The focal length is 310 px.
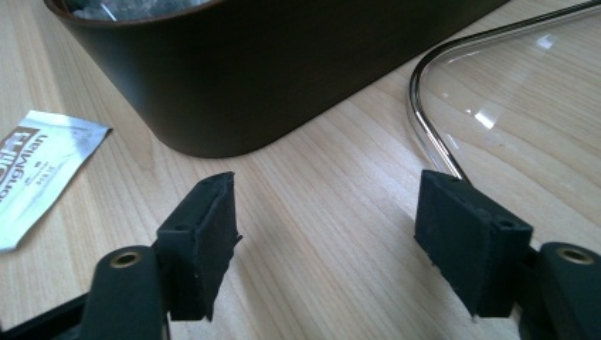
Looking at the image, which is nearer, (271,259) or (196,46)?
(196,46)

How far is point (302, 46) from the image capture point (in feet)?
0.343

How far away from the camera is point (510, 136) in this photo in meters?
0.120

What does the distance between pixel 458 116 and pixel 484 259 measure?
82mm

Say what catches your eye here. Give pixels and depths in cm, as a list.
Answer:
- silver sachet (43,173): 13.8 cm
- dark box (284,64): 10.5 cm

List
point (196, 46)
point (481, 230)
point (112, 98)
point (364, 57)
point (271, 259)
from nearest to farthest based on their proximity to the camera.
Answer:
point (481, 230)
point (196, 46)
point (271, 259)
point (364, 57)
point (112, 98)

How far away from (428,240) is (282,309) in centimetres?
5.0

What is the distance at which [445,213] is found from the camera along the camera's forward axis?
0.075 metres

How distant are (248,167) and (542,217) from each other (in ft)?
0.349

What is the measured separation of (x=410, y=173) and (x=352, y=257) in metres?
0.040

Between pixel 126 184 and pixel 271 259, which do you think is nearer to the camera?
pixel 271 259

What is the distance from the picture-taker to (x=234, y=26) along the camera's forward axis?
0.283 ft

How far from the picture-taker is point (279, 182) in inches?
4.81

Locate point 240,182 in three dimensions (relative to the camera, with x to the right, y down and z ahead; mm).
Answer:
(-24, 5, 124)

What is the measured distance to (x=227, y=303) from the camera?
0.100 meters

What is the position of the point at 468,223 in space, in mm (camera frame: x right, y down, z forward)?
(37, 12, 67)

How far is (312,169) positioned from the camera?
0.123 metres

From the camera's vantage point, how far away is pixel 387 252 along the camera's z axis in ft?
0.336
